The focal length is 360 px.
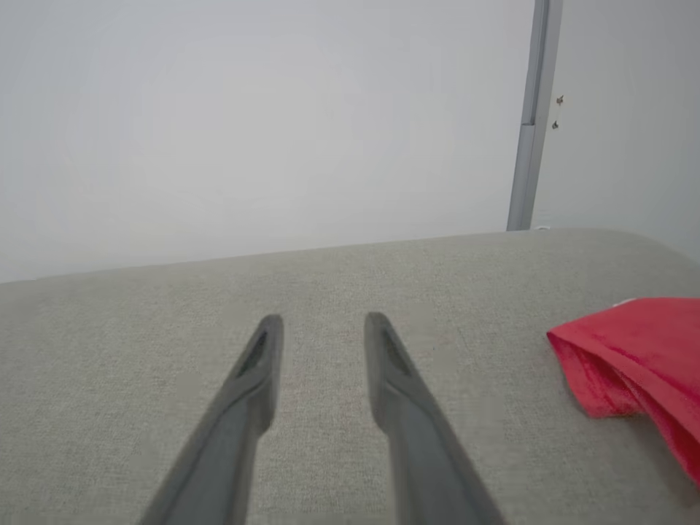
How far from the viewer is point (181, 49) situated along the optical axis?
47.9cm

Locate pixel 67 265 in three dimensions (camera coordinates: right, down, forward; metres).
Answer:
(-0.537, 0.007, 0.632)

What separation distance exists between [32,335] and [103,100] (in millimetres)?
358

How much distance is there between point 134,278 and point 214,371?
245 millimetres

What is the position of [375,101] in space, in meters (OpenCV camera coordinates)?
(0.037, -0.237, 0.535)

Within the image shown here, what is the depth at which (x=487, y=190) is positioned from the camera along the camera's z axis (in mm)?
617

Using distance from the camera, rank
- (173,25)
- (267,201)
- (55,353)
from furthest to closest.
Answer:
(267,201) > (173,25) > (55,353)

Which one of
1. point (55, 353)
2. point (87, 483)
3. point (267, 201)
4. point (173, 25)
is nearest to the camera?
point (87, 483)

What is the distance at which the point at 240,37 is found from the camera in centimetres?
48.0

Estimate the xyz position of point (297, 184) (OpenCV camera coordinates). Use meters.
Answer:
(-0.087, -0.129, 0.589)

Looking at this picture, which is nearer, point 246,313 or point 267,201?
point 246,313

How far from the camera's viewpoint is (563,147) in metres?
0.630

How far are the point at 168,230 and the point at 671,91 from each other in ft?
2.815

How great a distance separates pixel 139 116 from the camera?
0.516 meters

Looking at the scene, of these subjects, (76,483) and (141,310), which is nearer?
(76,483)

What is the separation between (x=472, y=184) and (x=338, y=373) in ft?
1.485

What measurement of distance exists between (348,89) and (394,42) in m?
0.086

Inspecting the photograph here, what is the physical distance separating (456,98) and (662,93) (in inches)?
13.58

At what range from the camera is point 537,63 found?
559 mm

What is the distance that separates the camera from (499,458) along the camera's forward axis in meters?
0.210

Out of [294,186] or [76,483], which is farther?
[294,186]

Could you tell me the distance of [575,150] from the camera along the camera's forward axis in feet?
2.080

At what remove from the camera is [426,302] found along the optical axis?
13.13 inches
